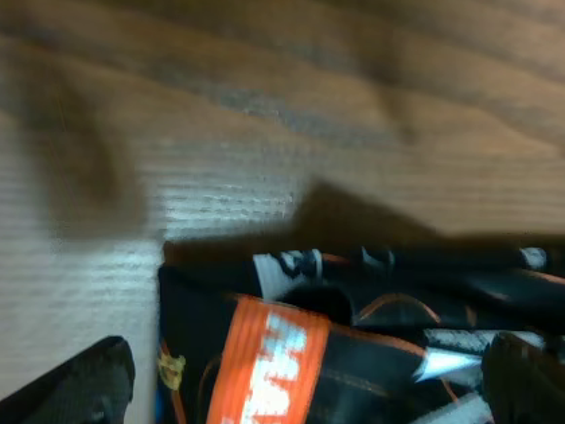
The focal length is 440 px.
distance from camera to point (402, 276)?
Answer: 13.9 centimetres from the camera.
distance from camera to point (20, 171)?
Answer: 11.5 centimetres from the camera.
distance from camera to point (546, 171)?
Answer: 14.5 centimetres from the camera.
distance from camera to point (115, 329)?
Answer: 13.8 centimetres from the camera.
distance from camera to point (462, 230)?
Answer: 14.8 centimetres from the camera.
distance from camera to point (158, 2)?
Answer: 10.5 centimetres from the camera.
